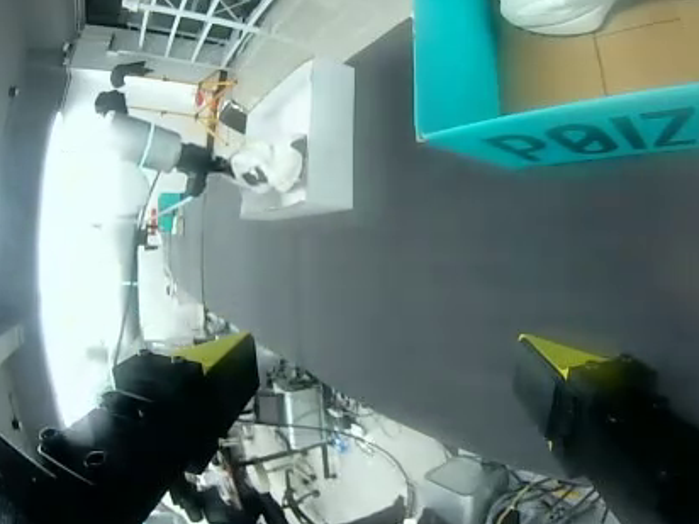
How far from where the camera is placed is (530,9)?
0.915ft

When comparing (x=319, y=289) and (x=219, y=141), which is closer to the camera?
(x=319, y=289)

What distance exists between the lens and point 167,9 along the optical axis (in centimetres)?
282.4

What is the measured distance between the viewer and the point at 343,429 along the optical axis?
2150 mm

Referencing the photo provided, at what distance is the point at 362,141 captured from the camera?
0.631 metres

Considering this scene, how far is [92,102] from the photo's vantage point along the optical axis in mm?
3485

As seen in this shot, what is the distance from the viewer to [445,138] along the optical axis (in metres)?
0.288

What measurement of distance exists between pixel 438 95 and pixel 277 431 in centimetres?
245.0

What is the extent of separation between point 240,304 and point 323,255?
0.655m

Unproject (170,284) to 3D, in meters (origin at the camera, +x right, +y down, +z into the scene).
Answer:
(-2.186, 0.330, 3.997)

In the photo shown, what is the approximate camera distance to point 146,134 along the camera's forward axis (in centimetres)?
63.8

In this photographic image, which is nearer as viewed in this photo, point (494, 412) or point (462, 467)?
point (494, 412)

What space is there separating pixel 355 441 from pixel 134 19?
5.450 metres

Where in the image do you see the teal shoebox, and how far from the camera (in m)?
(655, 121), 0.169 m

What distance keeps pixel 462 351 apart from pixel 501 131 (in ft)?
1.032

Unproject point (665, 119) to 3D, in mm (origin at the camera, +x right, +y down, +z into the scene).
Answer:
(220, -91, 161)

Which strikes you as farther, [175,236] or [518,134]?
[175,236]

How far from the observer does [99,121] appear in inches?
139.57
